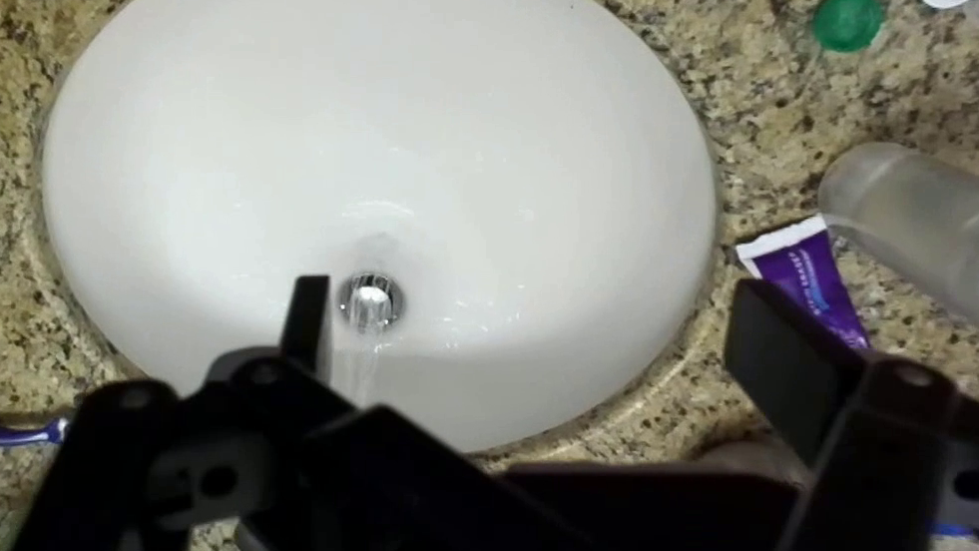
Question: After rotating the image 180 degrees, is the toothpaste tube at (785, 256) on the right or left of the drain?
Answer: left

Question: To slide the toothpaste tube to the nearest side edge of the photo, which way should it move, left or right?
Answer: right

